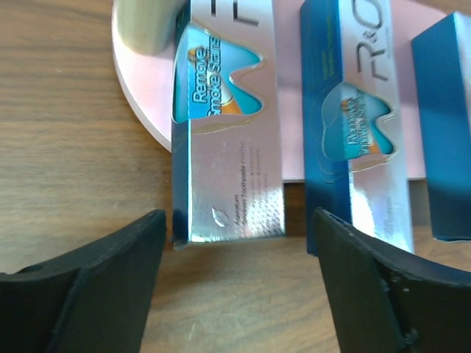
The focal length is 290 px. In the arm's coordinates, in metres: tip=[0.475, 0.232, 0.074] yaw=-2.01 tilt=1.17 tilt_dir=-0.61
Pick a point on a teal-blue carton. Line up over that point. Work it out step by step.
Teal-blue carton: pixel (354, 140)
Where the gripper would land: (238, 215)
Offset right in the image ≈ 0.066 m
Offset up in the image ≈ 0.045 m
Image right, in the arm's axes = (cos(yaw), sin(yaw)) = (cos(-2.01), sin(-2.01)) = (-0.425, -0.905)
Image up, in the arm's axes = (-sin(yaw), cos(yaw)) = (0.905, -0.425)
Move = offset right × image right + offset up × image up = 0.066 × (-0.425, -0.905) + 0.045 × (0.905, -0.425) = (0.013, -0.079) m
Goal = tip + move = (0.475, 0.232) + (0.013, -0.079) = (0.488, 0.153) m
Distance to move = √(0.013² + (-0.079)²) = 0.080 m
Lined up before the move (within 0.02 m)? 0.080 ≥ 0.02, so no
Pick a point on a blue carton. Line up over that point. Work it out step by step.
Blue carton: pixel (442, 48)
Where the gripper would land: (238, 215)
Offset right in the image ≈ 0.181 m
Offset up in the image ≈ 0.150 m
Image right, in the arm's axes = (cos(yaw), sin(yaw)) = (cos(-2.01), sin(-2.01)) = (-0.425, -0.905)
Image up, in the arm's axes = (-sin(yaw), cos(yaw)) = (0.905, -0.425)
Move = offset right × image right + offset up × image up = 0.181 × (-0.425, -0.905) + 0.150 × (0.905, -0.425) = (0.059, -0.228) m
Goal = tip + move = (0.475, 0.232) + (0.059, -0.228) = (0.534, 0.004) m
Distance to move = √(0.059² + (-0.228)²) = 0.236 m
Lined up before the move (within 0.02 m)? 0.236 ≥ 0.02, so no
